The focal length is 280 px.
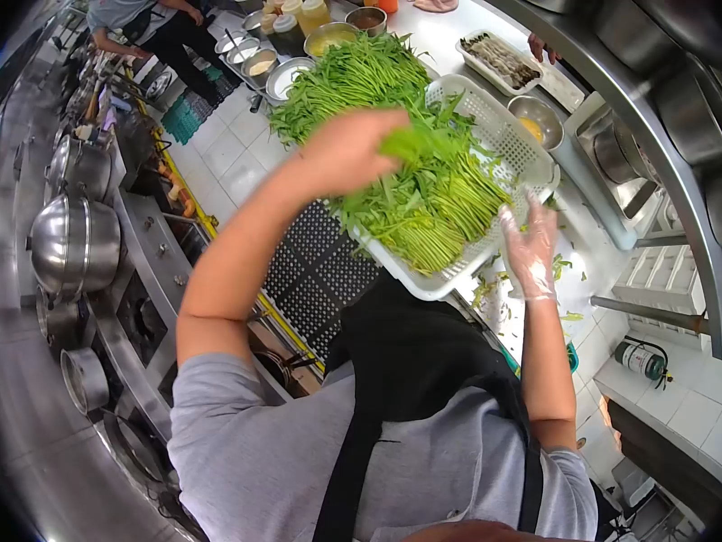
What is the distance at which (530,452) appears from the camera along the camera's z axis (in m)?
0.215

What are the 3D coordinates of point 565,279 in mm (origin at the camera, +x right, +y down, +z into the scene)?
(525, 23, 572)

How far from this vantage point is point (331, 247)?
5.044 feet

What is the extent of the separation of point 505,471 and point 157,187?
2.877 metres

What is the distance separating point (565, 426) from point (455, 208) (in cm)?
47.6

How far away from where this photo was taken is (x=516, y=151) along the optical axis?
53.7cm

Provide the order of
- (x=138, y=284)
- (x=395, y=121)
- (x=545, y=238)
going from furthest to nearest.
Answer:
1. (x=138, y=284)
2. (x=545, y=238)
3. (x=395, y=121)

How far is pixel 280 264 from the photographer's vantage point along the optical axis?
5.270ft

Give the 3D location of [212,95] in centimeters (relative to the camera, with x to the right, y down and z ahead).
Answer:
(-124.1, -143.9, 170.6)

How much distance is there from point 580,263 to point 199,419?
82.9 cm

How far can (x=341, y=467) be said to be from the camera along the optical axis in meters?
0.184

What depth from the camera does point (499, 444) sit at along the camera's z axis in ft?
0.748

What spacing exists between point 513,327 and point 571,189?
0.409 metres

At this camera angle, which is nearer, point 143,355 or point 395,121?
point 395,121

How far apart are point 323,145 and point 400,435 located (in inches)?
11.47

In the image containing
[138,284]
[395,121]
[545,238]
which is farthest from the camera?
[138,284]

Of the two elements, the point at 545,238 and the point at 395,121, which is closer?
the point at 395,121

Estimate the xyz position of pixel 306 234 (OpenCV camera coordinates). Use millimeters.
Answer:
(-312, -207, 1573)

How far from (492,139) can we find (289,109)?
483mm

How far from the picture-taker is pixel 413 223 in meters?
0.544

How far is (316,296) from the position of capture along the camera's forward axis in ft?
5.159

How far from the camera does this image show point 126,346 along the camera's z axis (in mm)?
892
